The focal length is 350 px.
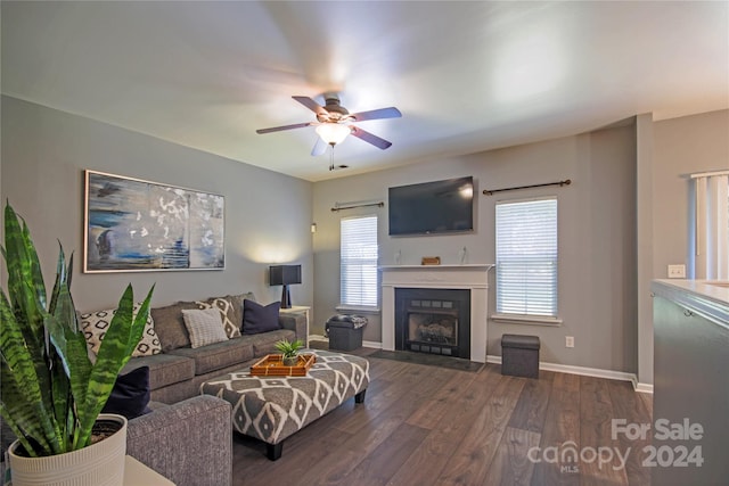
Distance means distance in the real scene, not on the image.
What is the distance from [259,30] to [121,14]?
71 cm

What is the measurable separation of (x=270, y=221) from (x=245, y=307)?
1.44 metres

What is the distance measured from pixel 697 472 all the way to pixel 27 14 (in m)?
3.53

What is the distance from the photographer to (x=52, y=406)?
859mm

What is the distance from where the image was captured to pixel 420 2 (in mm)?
1839

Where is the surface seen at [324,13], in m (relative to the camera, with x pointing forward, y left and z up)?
(1.91, 0.22, 1.24)

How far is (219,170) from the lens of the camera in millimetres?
4457

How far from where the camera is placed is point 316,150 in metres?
3.36

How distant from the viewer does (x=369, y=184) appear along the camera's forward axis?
538 centimetres

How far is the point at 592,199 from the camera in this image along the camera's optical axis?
378 cm

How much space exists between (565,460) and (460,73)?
2635mm

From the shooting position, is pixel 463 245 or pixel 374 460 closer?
pixel 374 460

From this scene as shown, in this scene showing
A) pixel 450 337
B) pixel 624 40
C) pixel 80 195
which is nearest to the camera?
pixel 624 40

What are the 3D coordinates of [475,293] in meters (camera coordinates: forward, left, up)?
(4.35, -1.36, -0.61)

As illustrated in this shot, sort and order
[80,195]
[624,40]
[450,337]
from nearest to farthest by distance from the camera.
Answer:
[624,40], [80,195], [450,337]

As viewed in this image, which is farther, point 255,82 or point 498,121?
point 498,121

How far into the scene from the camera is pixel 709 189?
3.20 metres

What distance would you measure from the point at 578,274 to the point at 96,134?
5051mm

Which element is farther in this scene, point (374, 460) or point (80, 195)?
point (80, 195)

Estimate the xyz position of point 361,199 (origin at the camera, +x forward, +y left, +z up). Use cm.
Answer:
(544, 4, 66)

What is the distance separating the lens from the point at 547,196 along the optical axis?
158 inches

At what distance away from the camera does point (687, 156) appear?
3.33 m

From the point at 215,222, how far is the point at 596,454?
4231mm
